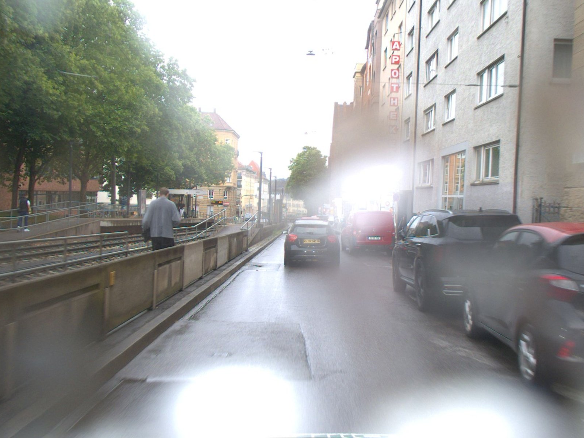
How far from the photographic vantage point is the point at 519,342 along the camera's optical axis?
5.09 m

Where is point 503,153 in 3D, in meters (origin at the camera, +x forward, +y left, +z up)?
(19.34, -7.03, 2.08)

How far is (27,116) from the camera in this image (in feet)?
118

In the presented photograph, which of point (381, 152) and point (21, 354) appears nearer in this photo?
point (21, 354)

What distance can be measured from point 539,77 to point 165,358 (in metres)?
15.0

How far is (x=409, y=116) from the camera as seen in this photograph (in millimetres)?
36127

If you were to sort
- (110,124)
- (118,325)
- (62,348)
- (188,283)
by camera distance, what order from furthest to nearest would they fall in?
(110,124) → (188,283) → (118,325) → (62,348)

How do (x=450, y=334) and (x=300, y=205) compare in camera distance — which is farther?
(x=300, y=205)

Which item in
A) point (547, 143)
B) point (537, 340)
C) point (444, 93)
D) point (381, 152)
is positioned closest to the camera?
point (537, 340)

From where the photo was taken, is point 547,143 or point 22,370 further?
point 547,143

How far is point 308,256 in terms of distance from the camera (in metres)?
17.7

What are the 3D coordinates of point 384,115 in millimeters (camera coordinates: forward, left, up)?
(46508, -7379, 7809)

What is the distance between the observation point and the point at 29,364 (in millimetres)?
4591

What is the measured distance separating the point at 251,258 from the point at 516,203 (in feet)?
29.0

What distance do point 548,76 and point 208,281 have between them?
38.8 ft

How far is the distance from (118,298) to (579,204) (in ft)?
37.3

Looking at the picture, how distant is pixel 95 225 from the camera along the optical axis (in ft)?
106

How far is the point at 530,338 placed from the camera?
5.01 m

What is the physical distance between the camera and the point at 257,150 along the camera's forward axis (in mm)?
33084

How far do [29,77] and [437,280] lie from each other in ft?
83.9

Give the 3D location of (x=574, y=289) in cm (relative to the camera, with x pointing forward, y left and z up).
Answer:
(502, -244, -58)

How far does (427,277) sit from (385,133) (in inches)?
1499

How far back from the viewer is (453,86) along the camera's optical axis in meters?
26.5
